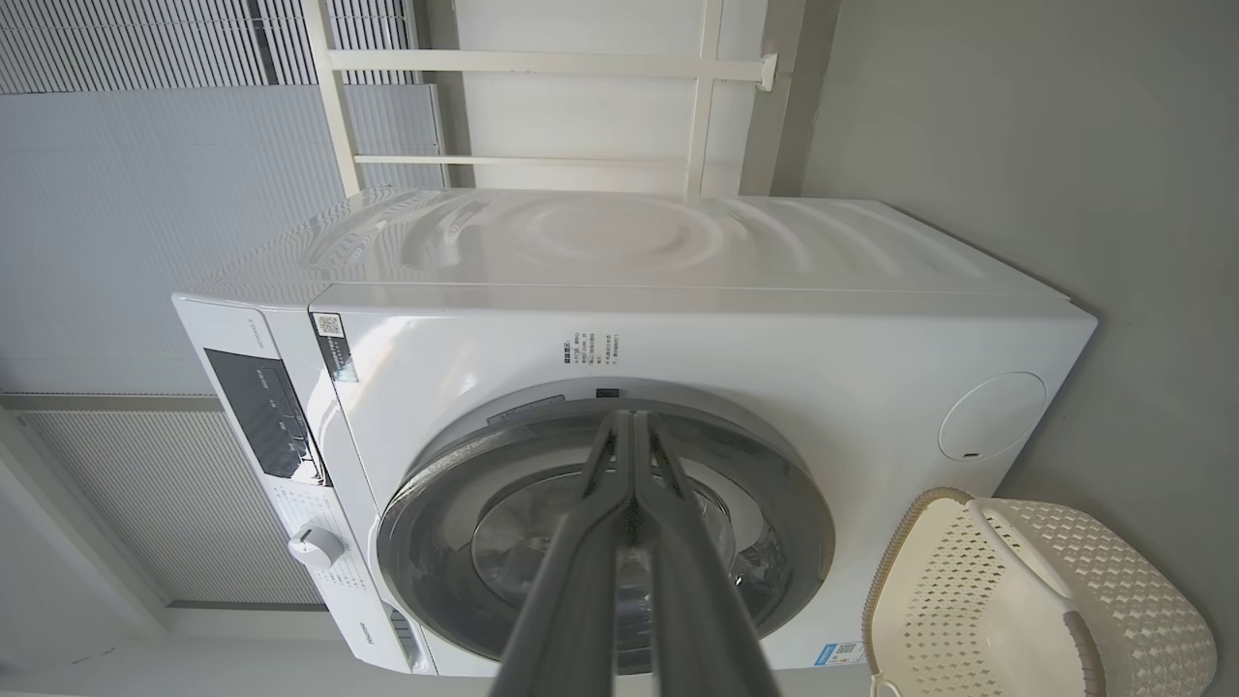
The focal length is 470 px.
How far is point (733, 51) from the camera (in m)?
0.968
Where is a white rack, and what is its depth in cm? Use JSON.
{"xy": [703, 69], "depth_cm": 94.6}
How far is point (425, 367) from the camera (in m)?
0.383
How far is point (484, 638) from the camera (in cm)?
53.3
